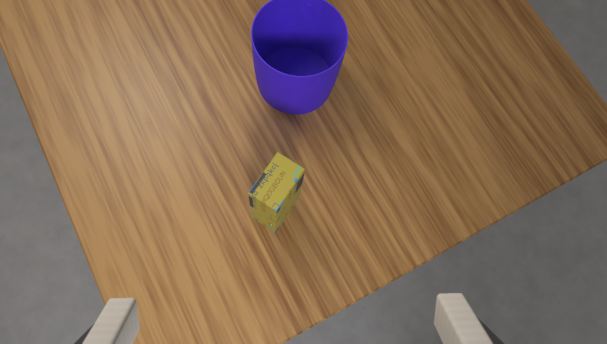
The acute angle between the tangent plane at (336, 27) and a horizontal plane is 89 deg.
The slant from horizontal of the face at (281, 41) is 86 deg.
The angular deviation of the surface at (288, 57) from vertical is 90 deg.
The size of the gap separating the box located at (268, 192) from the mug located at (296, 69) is 7.6 cm.
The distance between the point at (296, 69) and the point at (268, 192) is 19.4 cm.
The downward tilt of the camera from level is 71 deg.
